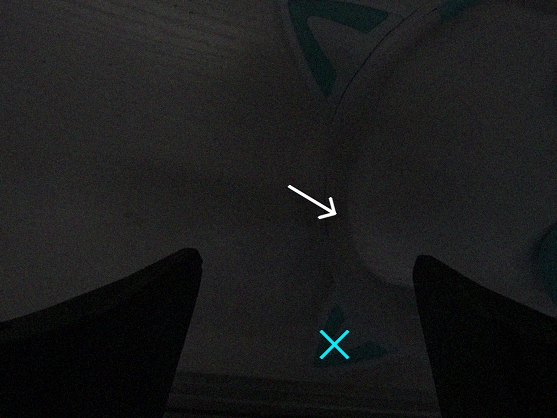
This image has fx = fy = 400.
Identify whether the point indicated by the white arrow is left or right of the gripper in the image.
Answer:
right
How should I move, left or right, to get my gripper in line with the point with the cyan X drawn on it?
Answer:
right
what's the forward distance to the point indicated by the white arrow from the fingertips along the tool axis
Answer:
44 mm
